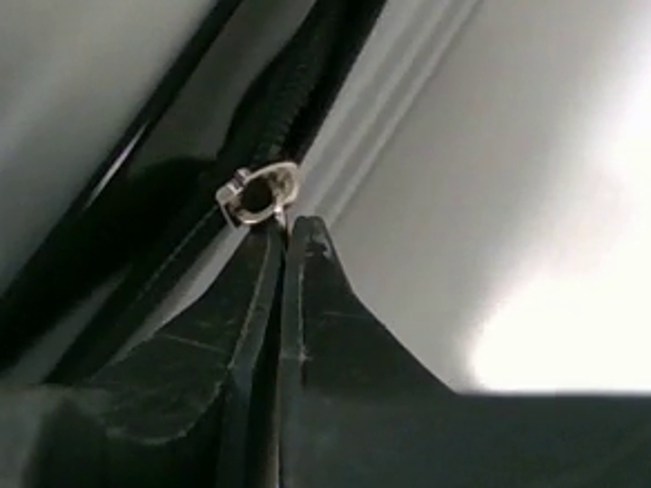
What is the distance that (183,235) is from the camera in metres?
0.150

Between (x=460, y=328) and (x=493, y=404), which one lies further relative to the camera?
(x=460, y=328)

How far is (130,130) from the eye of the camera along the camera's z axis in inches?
5.34

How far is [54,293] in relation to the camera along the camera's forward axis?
0.139 metres

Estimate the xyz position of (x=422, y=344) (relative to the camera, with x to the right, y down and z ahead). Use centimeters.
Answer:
(2.7, 2.8, 25.5)

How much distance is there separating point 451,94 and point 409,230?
0.045 metres

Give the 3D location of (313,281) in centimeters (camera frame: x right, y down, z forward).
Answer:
(-0.2, 0.4, 11.1)

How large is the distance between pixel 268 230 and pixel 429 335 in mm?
127

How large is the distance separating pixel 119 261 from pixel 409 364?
0.072 m

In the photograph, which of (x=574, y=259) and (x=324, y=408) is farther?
(x=574, y=259)

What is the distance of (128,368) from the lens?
85mm

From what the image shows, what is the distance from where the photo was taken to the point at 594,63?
261 millimetres

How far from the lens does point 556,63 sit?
0.264 m

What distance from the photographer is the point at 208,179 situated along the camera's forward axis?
0.151 m

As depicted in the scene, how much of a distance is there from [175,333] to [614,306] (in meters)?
0.176

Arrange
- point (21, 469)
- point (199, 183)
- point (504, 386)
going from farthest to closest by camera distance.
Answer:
1. point (504, 386)
2. point (199, 183)
3. point (21, 469)

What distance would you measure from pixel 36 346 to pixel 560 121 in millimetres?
174

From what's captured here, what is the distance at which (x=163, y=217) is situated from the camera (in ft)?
0.487

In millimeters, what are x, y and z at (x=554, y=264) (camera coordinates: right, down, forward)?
(65, 5, 250)

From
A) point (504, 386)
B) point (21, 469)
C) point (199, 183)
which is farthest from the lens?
point (504, 386)

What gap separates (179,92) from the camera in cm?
13.9

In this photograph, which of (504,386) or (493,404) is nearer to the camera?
(493,404)

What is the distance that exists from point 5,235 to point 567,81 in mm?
187
